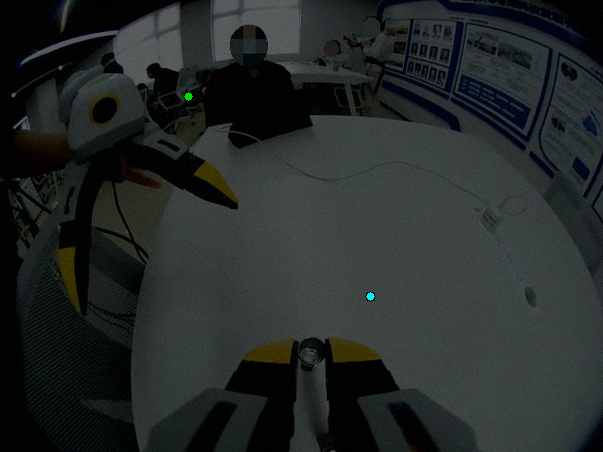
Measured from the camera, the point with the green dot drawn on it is 2511 mm away.
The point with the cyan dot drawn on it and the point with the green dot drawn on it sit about 3537 mm from each other.
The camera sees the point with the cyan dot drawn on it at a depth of 228 mm.
